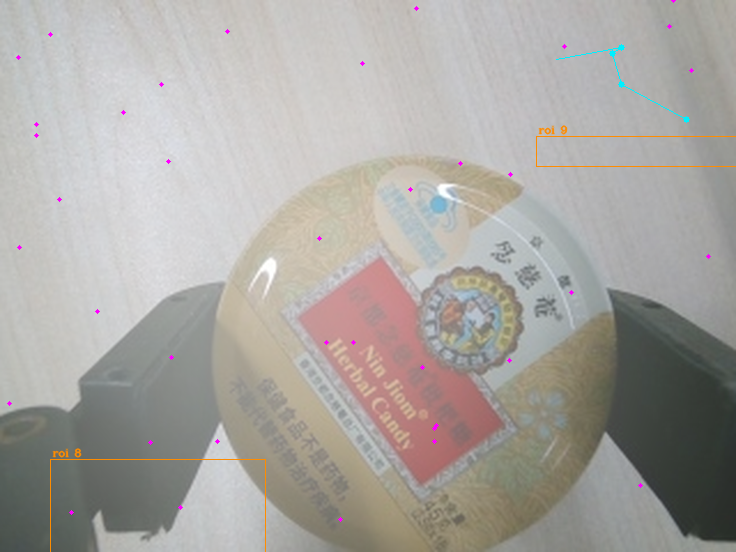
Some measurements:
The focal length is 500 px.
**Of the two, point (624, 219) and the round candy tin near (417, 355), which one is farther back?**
Point (624, 219).

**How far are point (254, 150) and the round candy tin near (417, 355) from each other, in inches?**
2.5 inches.

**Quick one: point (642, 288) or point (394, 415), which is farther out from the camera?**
Point (642, 288).

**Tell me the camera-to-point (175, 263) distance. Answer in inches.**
4.3 inches.

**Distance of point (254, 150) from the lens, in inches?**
4.3 inches.

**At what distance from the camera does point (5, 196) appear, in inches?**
4.3 inches.

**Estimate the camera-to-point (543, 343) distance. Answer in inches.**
2.9 inches.

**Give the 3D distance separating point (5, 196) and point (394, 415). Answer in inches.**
4.0 inches.

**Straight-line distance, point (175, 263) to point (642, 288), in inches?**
4.0 inches.

